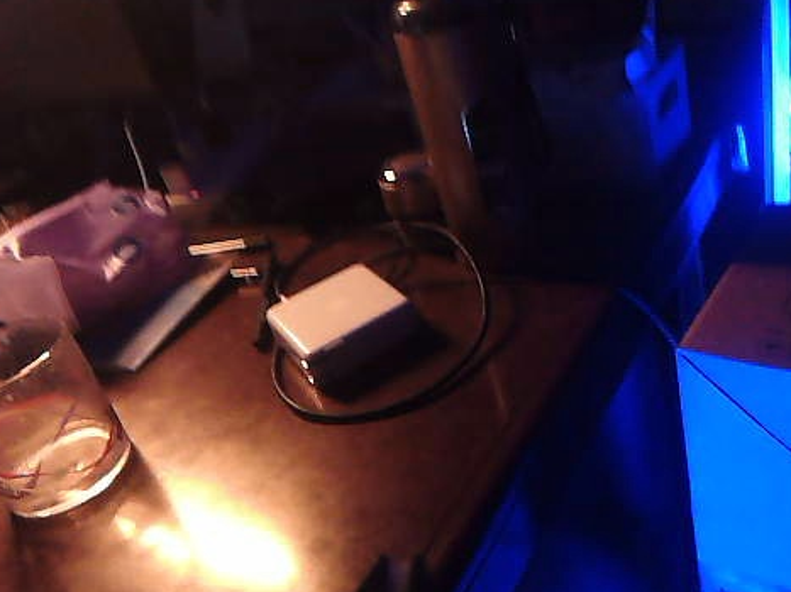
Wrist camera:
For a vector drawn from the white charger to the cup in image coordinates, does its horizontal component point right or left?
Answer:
left
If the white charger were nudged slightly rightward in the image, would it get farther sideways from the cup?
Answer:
yes
